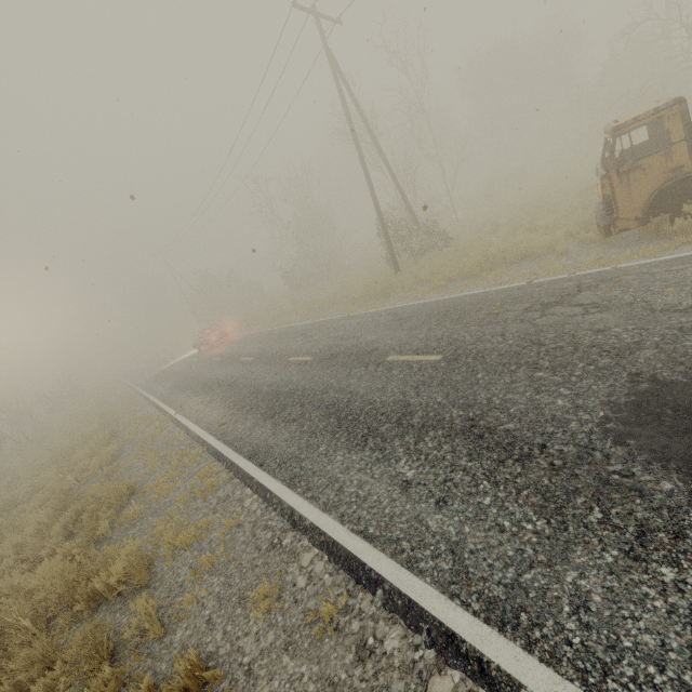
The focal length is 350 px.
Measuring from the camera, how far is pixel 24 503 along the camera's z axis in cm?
1175

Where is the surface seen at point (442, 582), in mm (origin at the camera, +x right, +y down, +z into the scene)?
(841, 2052, 3006)

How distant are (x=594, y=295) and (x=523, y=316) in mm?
1158

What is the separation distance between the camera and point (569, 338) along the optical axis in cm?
522

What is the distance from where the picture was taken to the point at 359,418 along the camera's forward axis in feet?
19.8

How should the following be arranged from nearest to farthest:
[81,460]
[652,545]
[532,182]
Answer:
1. [652,545]
2. [81,460]
3. [532,182]

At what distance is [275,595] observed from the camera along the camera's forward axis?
3.84m

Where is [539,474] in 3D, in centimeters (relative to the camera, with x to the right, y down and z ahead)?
(192, 127, 344)

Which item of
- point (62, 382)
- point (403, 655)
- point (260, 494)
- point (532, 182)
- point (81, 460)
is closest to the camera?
point (403, 655)

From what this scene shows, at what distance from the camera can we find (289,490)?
5270mm

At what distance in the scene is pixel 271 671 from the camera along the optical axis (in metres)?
3.16

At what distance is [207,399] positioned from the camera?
12398mm

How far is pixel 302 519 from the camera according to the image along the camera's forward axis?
4.61 metres

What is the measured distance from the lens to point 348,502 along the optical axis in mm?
4414

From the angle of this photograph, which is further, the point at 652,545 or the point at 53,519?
the point at 53,519

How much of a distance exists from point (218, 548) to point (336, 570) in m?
2.26

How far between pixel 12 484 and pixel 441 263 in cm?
2007

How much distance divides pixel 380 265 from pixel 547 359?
18.8 meters

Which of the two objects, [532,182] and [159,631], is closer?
[159,631]

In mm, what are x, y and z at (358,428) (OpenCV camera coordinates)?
(208, 1384, 5789)

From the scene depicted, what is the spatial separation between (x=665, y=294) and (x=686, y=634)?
4.82m

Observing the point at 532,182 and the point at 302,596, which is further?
the point at 532,182
